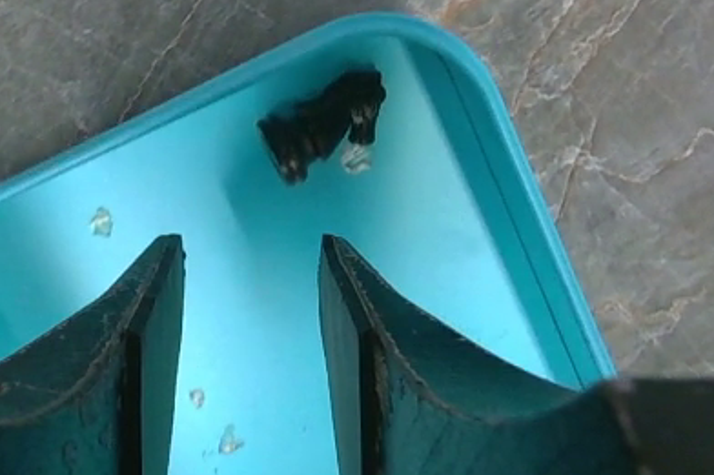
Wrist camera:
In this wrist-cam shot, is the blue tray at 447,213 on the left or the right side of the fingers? Right, no doubt.
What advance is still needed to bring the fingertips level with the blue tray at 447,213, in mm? Approx. 21 millimetres.
